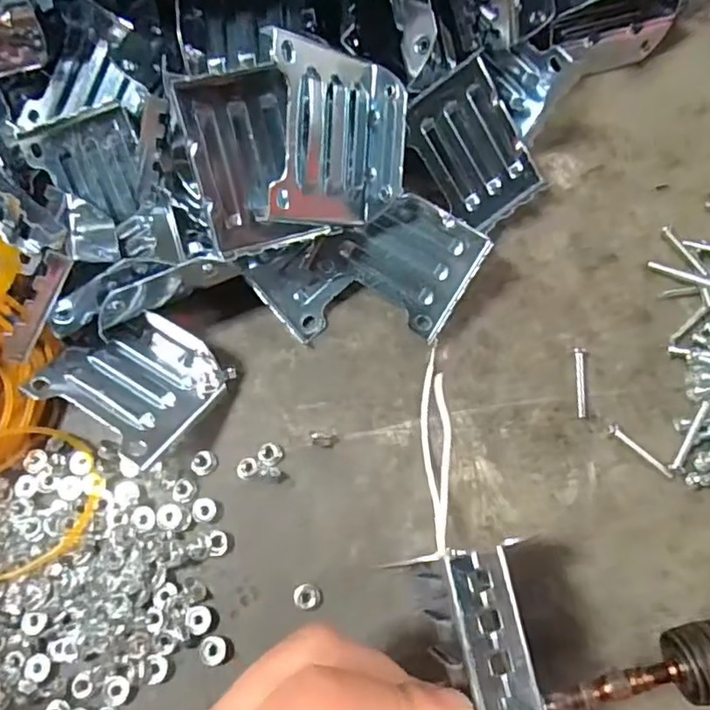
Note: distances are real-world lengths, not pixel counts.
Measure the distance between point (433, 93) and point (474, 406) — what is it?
122 millimetres

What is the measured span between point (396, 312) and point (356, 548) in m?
0.093

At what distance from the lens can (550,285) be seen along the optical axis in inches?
9.66

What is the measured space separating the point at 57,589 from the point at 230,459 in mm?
72

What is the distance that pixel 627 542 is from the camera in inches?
8.43

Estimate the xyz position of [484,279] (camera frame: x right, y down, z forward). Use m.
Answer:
(0.054, -0.031, 0.249)

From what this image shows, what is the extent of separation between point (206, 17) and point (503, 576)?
0.213m

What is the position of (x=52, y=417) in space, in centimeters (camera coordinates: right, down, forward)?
(-11.9, 2.5, 23.5)

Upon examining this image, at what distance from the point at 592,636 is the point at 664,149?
0.667 ft

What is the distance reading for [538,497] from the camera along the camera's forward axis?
220 millimetres

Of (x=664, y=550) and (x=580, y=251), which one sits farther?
(x=580, y=251)

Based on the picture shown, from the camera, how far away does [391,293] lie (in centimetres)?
23.9

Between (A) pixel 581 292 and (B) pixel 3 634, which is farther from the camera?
(A) pixel 581 292

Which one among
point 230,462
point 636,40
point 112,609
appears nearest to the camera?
point 112,609

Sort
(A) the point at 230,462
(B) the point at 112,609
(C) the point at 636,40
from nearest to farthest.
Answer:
1. (B) the point at 112,609
2. (A) the point at 230,462
3. (C) the point at 636,40

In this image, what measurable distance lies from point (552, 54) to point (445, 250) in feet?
0.283

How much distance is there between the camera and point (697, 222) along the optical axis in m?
0.250

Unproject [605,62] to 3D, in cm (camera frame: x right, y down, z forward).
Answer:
(11.5, -13.4, 27.4)

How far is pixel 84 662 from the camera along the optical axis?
20.5cm

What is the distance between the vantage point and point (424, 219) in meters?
0.231

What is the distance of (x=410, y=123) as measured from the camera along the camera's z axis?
23.2 centimetres

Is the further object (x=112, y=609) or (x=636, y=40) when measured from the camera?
(x=636, y=40)

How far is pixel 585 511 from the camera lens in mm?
217
